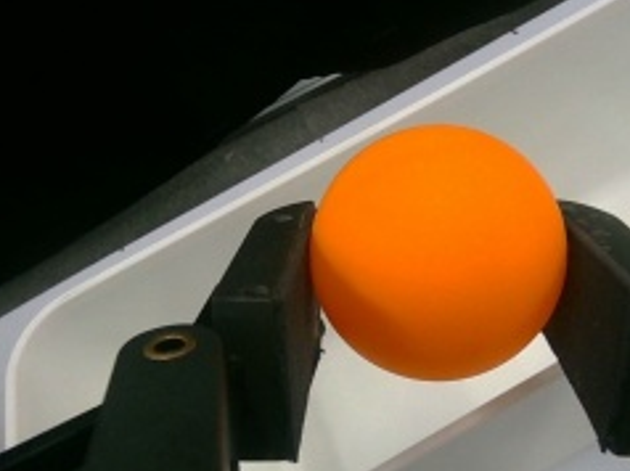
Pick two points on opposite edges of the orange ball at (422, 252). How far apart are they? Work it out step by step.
Physical size ≈ 4.1 cm
Edges: (311, 252), (565, 252)
Size in pixels = 565 − 311 = 254 px
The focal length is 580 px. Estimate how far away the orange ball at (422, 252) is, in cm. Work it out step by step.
Depth = focal length × physical size ÷ size in pixels = 580 × 4.1 ÷ 254 = 9.4 cm
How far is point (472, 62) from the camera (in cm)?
32.5
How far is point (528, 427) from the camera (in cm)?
14.7
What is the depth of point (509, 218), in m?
0.088
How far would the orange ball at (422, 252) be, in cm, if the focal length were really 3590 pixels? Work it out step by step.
Depth = focal length × physical size ÷ size in pixels = 3590 × 4.1 ÷ 254 = 57.9 cm
